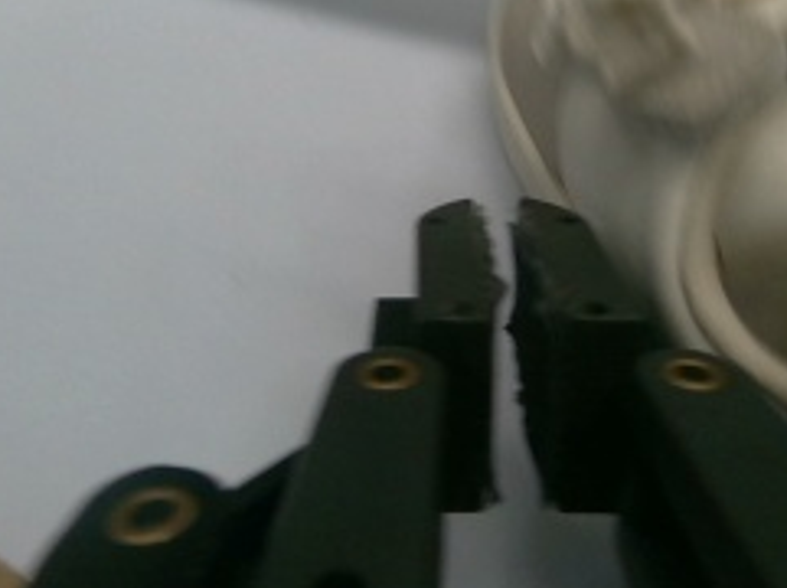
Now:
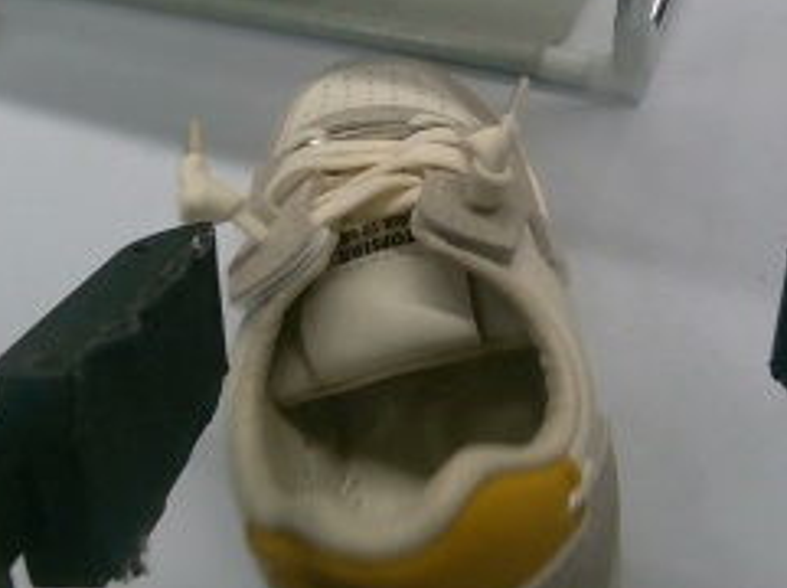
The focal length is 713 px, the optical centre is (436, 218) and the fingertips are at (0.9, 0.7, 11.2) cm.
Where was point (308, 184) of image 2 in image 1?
out of view
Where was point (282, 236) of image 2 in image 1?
[727, 45]
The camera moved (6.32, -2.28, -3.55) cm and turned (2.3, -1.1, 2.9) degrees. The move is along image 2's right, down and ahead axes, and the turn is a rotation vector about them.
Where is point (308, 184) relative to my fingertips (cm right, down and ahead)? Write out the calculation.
In image 1: out of view, so can't triangulate
Estimated depth ≈ 13.3 cm
Right of the camera = (x - centre x) × depth / focal length = (308 - 436) × 13.3 / 713 = -2.4 cm
Down from the camera = (y - centre y) × depth / focal length = (184 - 218) × 13.3 / 713 = -0.6 cm
Offset = (right, down, depth) - fingertips = (-2.4, -0.6, 13.3) - (0.9, 0.7, 11.2) = (-3.3, -1.3, 2.1) cm
Between the fingers? no
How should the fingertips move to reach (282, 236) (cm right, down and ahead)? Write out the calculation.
In image 1: (727, 45)
Lens distortion: small
With the camera's turn undone = (727, 45) rotated by (-2.3, 1.1, -2.9) degrees = (732, 59)
Parallax in x = 732 - 282 = 450 px
Pixels from centre = 732 - 436 = 296 px
Depth = (focal length × move right - pixels from centre × move ahead) / parallax = (713 × 6.32 - 296 × (-3.55)) / 450 = (4506.16 - (-1050.8)) / 450 = 5556.96 / 450 = 12.3 cm
Right of the camera = (x - centre x) × depth / focal length = (282 - 436) × 12.3 / 713 = -2.7 cm
Down from the camera = (y - centre y) × depth / focal length = (236 - 218) × 12.3 / 713 = 0.3 cm
Offset = (right, down, depth) - fingertips = (-2.7, 0.3, 12.3) - (0.9, 0.7, 11.2) = (-3.6, -0.4, 1.1) cm
Between the fingers? maybe
